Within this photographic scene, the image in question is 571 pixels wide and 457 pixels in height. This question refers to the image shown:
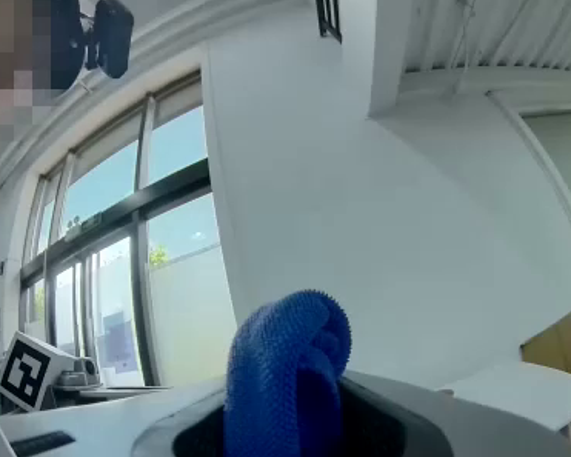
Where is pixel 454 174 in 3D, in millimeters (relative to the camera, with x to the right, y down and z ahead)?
(1025, -357, 1230)

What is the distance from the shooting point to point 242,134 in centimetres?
168.6

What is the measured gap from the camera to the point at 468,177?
120.3 centimetres

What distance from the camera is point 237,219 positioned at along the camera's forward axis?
4.667 feet

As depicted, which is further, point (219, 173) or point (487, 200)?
point (219, 173)

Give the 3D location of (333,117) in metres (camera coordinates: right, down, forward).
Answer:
(0.324, -0.782, 1.562)

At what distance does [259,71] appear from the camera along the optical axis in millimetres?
1958

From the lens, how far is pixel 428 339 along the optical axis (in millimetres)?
948

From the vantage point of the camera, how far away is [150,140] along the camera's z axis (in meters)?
2.522

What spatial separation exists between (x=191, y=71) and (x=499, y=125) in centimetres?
340.1

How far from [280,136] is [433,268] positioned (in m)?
1.275

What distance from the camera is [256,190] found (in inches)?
57.94

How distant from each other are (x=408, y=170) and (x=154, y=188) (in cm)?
207.9

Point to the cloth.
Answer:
(283, 406)

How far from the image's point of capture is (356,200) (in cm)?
129.9

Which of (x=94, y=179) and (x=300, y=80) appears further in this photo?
(x=94, y=179)

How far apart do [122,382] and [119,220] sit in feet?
4.908

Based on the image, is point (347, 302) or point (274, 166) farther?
point (274, 166)
